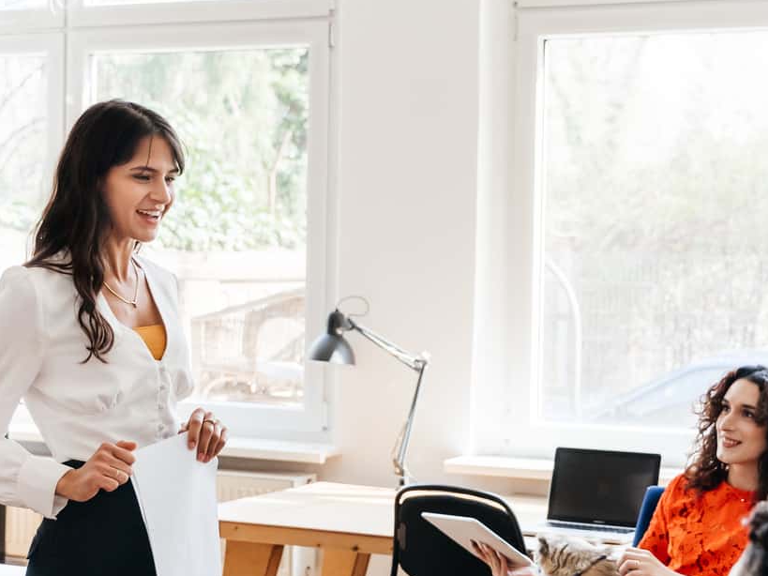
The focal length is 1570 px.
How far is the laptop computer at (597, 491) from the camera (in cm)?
439.5
